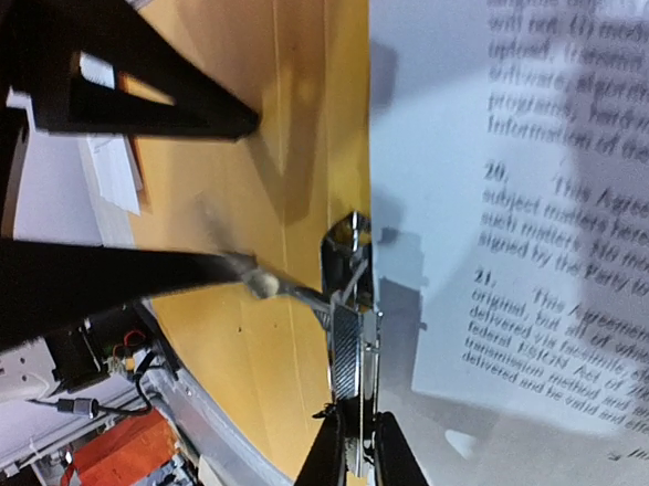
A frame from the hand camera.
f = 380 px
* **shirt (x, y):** not in the image
* **claw tip to the metal clip distance:** 4.0 centimetres
